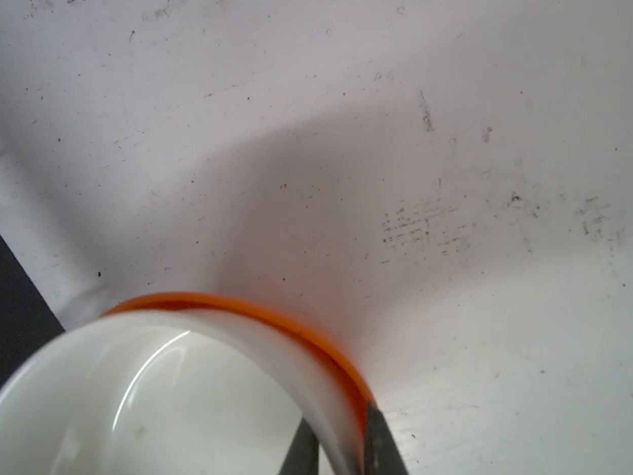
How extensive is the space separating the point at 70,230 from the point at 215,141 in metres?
0.092

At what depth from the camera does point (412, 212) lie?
0.175 meters

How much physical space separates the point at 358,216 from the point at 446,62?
9.0cm

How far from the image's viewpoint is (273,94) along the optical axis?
7.36 inches

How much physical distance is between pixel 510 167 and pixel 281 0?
150 millimetres

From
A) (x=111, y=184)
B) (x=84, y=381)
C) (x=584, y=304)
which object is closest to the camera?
(x=84, y=381)

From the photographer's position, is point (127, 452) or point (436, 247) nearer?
point (127, 452)

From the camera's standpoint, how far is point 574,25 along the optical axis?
16.7 centimetres

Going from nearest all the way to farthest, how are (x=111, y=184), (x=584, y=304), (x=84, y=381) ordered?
(x=84, y=381), (x=584, y=304), (x=111, y=184)

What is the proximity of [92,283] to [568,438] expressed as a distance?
25.7 centimetres

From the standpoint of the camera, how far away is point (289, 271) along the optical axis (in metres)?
0.182

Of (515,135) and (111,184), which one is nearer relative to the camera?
(515,135)

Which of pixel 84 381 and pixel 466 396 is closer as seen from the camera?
pixel 84 381

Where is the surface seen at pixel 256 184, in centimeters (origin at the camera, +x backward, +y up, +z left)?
(-18.6, 2.7, 3.1)

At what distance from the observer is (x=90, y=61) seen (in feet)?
0.659

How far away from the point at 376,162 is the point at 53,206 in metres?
0.178

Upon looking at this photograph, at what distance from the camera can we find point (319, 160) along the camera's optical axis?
0.182 metres

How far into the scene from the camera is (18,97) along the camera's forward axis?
0.674 ft

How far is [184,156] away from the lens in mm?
192

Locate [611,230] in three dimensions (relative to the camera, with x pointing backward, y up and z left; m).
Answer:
(-0.161, 0.003, -0.149)

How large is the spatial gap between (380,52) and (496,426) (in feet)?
0.625

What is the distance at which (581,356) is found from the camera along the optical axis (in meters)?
0.161

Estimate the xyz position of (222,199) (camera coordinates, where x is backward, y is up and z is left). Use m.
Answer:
(-0.188, 0.019, 0.050)
